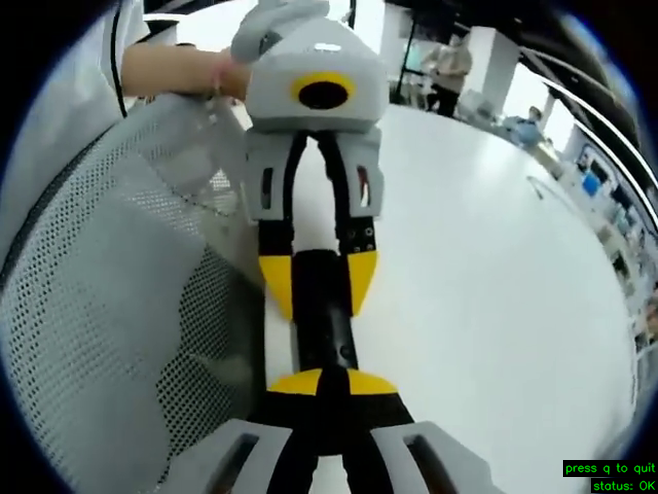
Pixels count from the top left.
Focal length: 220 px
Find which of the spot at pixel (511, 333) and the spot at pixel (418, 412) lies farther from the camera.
The spot at pixel (511, 333)

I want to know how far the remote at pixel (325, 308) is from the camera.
14.5cm

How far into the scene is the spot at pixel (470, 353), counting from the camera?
14.2cm

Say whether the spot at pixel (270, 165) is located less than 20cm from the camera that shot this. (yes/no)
Yes

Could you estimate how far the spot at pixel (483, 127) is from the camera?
163.9cm

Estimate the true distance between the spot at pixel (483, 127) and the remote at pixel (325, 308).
279.9cm

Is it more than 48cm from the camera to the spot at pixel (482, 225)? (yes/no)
No

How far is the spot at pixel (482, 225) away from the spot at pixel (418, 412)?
24.1cm

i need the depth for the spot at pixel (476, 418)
10.9cm

